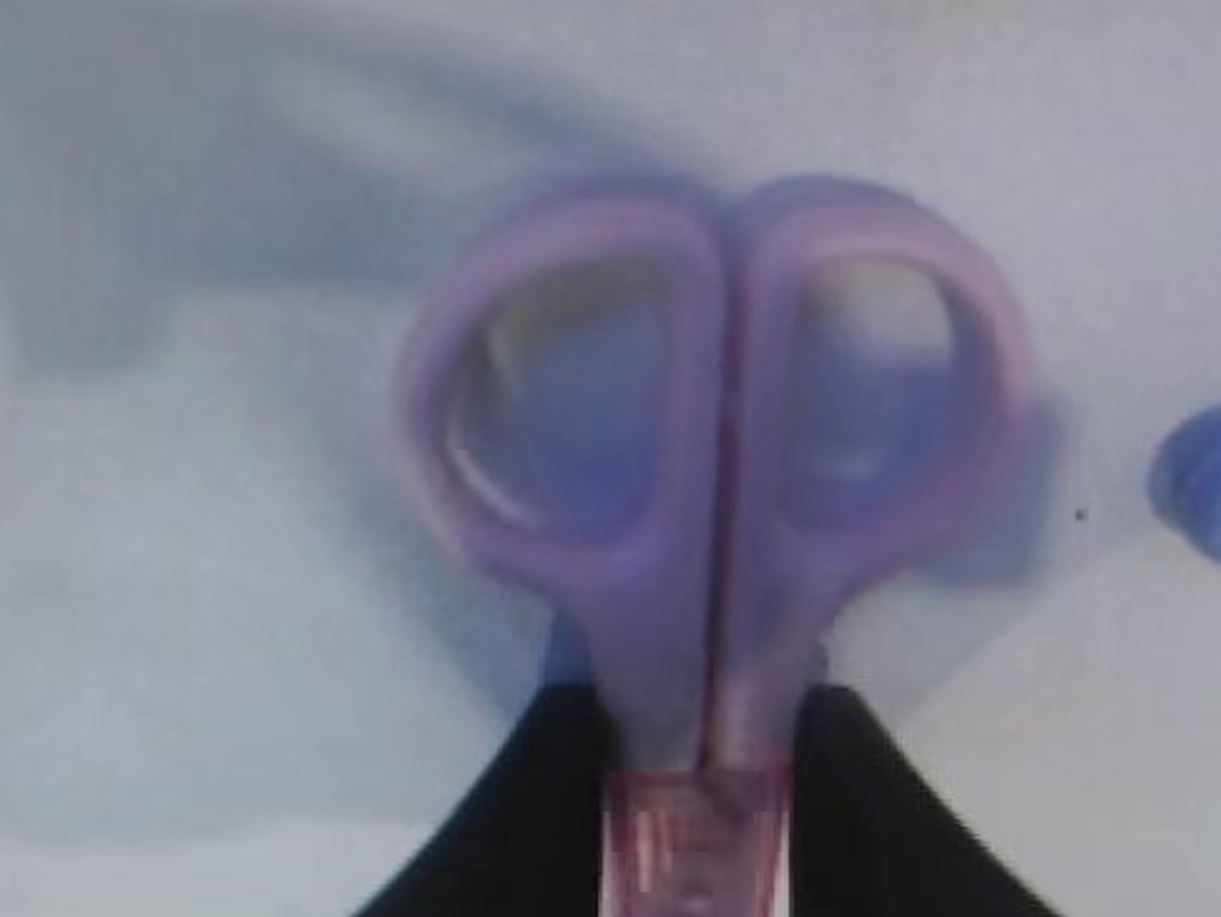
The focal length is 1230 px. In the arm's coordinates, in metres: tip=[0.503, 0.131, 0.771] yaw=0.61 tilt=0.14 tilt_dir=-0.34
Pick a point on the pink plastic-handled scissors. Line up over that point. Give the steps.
Pink plastic-handled scissors: at (704, 601)
Where the gripper would land: (697, 781)
Gap right in the image ≈ 0.000 m
Gap up in the image ≈ 0.022 m
Image right, in the arm's axes = (cos(yaw), sin(yaw)) = (cos(0.61), sin(0.61)) = (0.820, 0.573)
Image up, in the arm's axes = (-sin(yaw), cos(yaw)) = (-0.573, 0.820)
Move = gap right × image right + gap up × image up = 0.000 × (0.820, 0.573) + 0.022 × (-0.573, 0.820) = (-0.013, 0.018) m
Goal = tip + move = (0.503, 0.131) + (-0.013, 0.018) = (0.490, 0.149) m
Length of the move = √((-0.013)² + 0.018²) = 0.022 m
Lined up before the move (within 0.02 m)? 0.022 ≥ 0.02, so no
